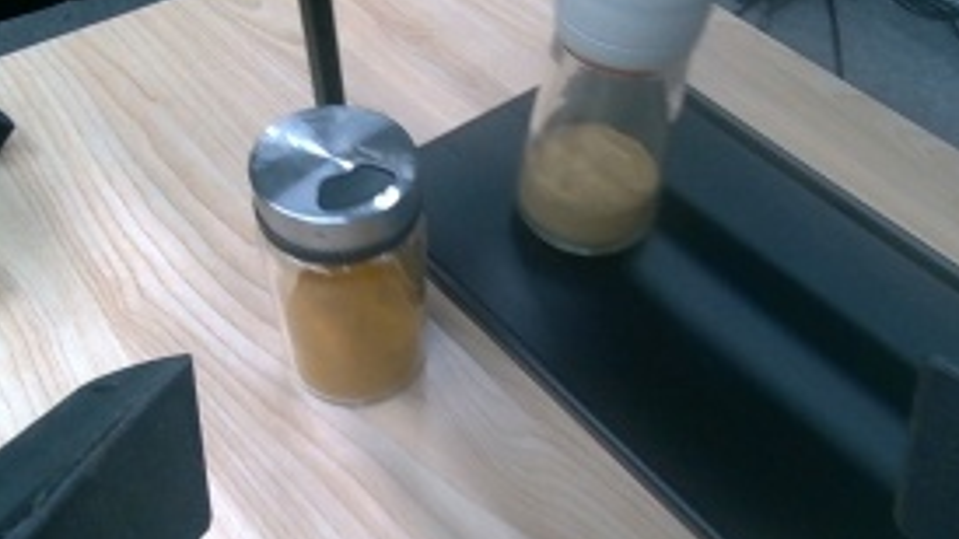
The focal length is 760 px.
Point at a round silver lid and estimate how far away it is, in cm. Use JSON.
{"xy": [334, 162], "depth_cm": 25.9}
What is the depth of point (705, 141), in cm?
42.3
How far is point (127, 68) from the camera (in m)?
0.432
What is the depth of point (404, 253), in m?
0.269
